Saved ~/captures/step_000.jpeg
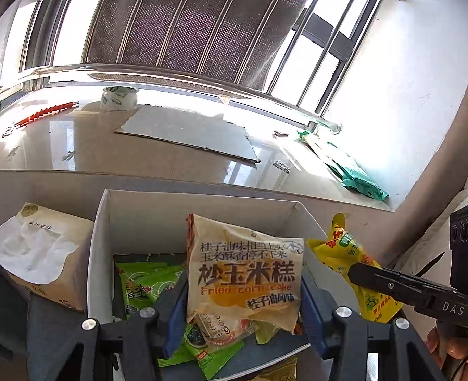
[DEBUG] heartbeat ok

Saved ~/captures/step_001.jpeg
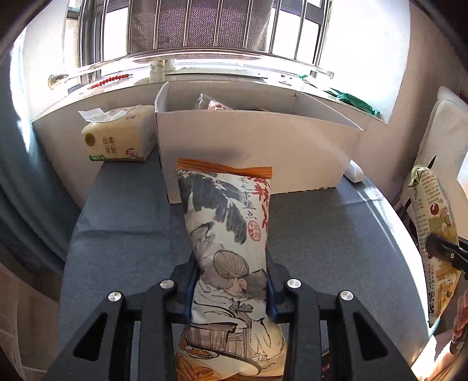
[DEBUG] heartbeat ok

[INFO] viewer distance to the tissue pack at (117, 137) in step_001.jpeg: 24.0 cm
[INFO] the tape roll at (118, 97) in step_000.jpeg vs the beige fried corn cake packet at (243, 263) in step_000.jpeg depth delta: 30.0 cm
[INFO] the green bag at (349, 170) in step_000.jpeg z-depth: 53.1 cm
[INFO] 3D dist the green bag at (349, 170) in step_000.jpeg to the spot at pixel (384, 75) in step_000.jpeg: 49.2 cm
